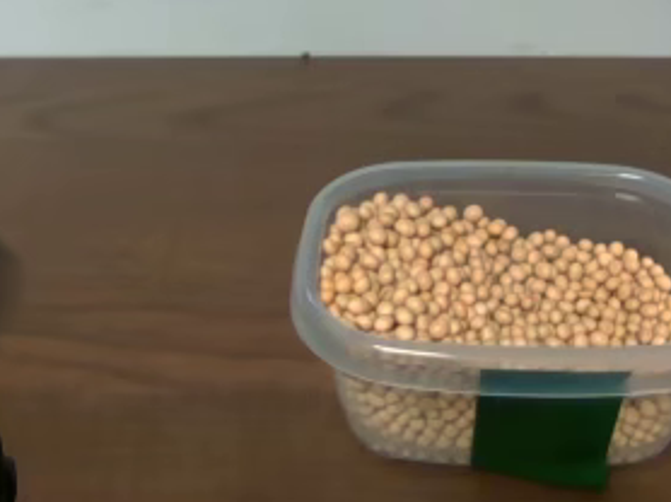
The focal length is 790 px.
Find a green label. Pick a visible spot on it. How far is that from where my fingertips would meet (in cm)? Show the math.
Where the fingertips would meet: pixel (374, 478), depth: about 9.5 cm
Green label: pixel (541, 435), depth: about 26.6 cm
Ahead = object depth - fingertip depth = 26.6 - 9.5 = 17.1 cm
Right of the fingertips: about 5.7 cm
Down from the fingertips: about 4.8 cm
Straight-line distance = sqrt(ahead^2 + right^2 + down^2) = sqrt(17.1^2 + 5.7^2 + 4.8^2) = 18.7 cm
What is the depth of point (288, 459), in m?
0.295
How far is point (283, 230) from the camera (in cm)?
42.1
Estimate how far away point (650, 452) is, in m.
0.283
